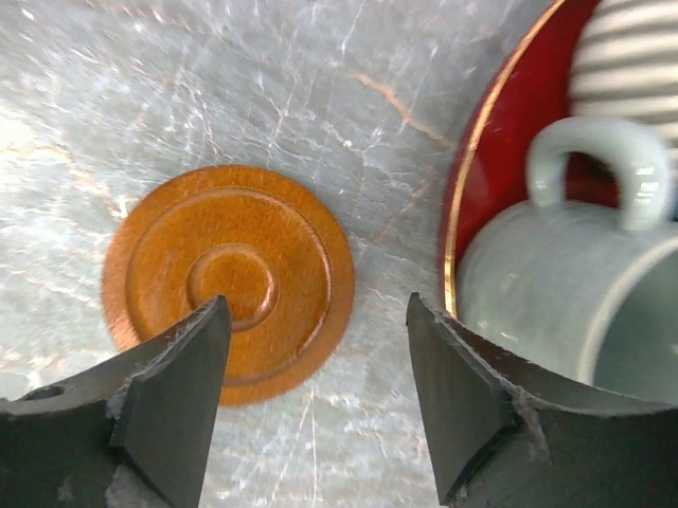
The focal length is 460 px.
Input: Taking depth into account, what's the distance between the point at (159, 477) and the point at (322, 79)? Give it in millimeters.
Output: About 170mm
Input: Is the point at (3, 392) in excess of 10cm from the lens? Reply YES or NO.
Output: YES
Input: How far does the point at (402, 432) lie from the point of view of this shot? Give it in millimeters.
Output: About 249mm
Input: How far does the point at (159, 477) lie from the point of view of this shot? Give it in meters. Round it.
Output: About 0.08m
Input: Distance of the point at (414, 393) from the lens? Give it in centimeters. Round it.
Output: About 25cm
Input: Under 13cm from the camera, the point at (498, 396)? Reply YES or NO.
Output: YES
